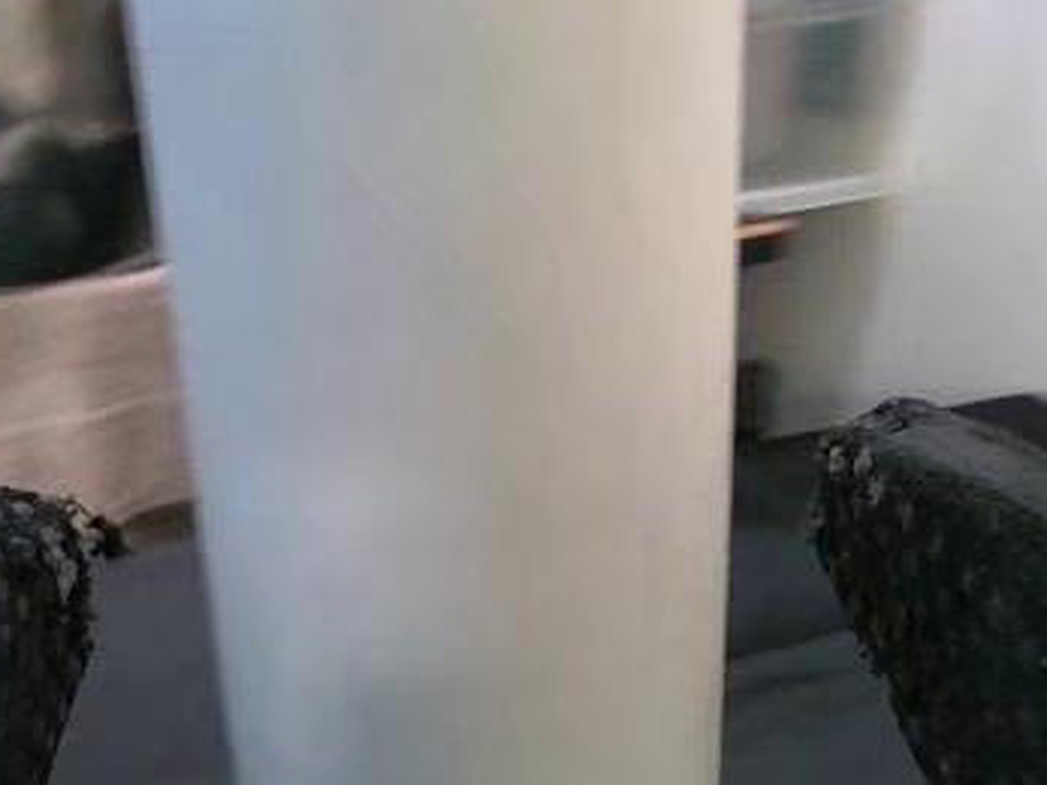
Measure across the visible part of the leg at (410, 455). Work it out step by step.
Physical size ≈ 3.4 cm
Opposite edges: (194, 455), (728, 455)
Size in the image = 728 - 194 = 534 px
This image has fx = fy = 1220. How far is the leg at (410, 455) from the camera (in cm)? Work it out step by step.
Depth = focal length * physical size / size in the image = 1220 * 3.4 / 534 = 7.8 cm
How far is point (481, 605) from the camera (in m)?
0.07
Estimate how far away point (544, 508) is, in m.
0.07
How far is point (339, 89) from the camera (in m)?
0.07
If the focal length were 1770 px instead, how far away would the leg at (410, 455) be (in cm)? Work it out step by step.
Depth = focal length * physical size / size in the image = 1770 * 3.4 / 534 = 11.3 cm
